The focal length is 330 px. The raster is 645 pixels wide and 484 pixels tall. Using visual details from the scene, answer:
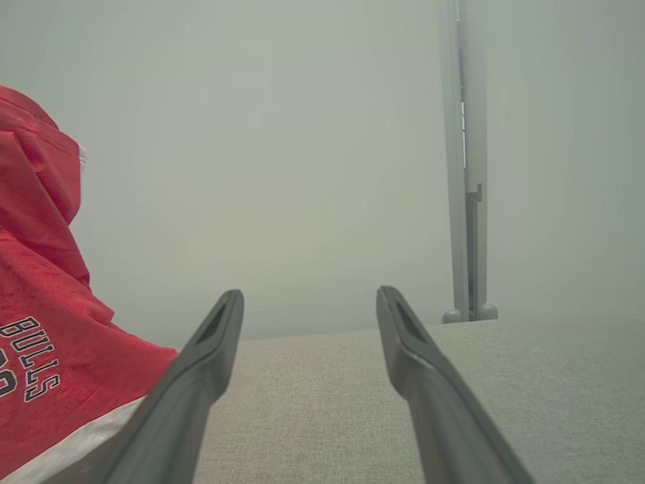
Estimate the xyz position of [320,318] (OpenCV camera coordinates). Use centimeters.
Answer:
(-0.7, 17.4, 74.4)

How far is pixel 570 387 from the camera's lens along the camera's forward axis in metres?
0.294

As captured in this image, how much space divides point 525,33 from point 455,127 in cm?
16.9

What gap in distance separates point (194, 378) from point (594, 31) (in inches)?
29.94

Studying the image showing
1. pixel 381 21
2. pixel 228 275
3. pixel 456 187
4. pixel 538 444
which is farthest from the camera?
pixel 228 275

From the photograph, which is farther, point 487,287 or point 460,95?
point 487,287

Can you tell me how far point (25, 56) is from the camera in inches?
25.71

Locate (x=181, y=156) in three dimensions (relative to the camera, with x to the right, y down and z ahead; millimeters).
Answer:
(-289, -173, 679)

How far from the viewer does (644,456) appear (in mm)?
220

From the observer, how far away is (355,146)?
0.646 meters

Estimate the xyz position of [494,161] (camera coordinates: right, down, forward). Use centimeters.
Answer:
(31.0, -14.4, 63.1)

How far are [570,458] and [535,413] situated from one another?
0.045 meters

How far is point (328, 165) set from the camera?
0.658 m

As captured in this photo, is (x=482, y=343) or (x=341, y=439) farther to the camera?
(x=482, y=343)

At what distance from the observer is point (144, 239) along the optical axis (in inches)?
28.96

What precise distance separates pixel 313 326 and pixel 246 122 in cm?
45.0

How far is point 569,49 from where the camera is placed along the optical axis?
56.8cm

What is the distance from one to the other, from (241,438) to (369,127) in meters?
0.546

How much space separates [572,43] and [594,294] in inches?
18.07

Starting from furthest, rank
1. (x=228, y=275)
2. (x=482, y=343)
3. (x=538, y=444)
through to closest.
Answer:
(x=228, y=275)
(x=482, y=343)
(x=538, y=444)

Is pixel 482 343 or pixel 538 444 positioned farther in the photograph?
pixel 482 343

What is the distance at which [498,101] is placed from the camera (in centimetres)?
60.3

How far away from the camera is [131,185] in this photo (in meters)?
0.705
